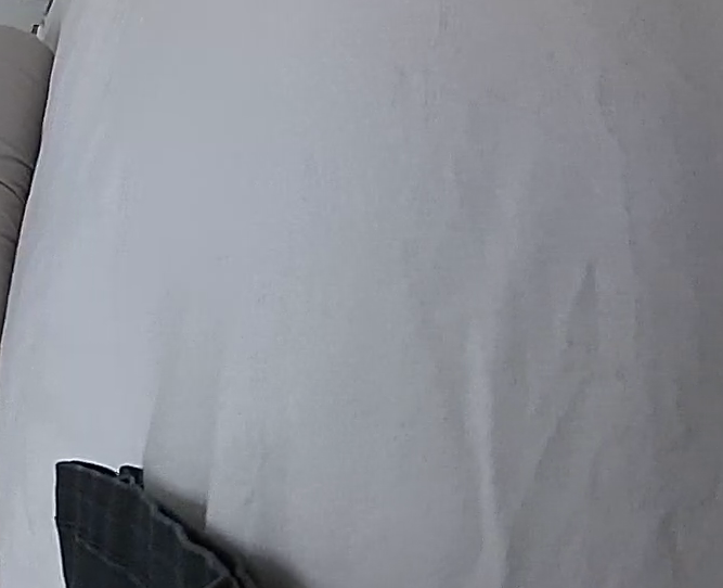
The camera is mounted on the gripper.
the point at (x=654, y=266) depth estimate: 3.9 inches.
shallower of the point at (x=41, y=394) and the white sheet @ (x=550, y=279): The white sheet @ (x=550, y=279).
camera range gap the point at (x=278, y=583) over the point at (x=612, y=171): 2.1 inches.
